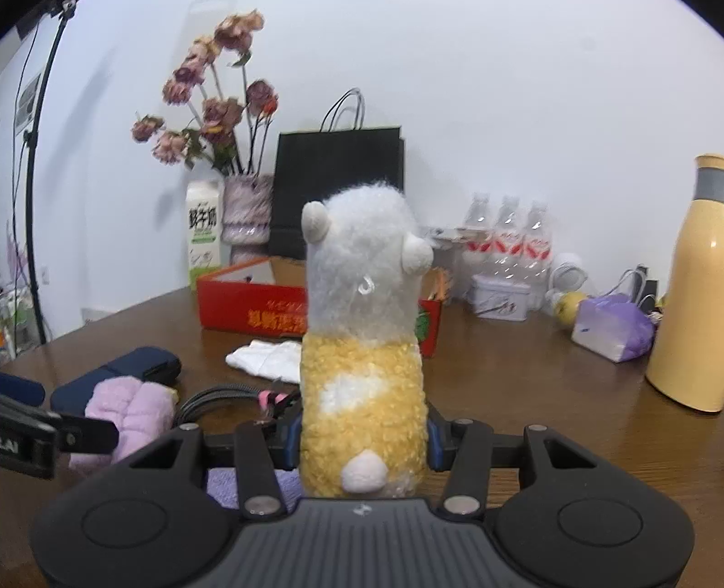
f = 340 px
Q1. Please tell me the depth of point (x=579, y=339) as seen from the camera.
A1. 0.442 m.

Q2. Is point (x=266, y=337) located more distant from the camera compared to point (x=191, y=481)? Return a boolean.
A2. True

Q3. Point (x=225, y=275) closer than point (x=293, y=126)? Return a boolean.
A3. True

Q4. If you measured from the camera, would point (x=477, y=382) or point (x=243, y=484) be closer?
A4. Point (x=243, y=484) is closer to the camera.

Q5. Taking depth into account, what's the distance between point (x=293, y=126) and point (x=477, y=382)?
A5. Around 0.672 m.

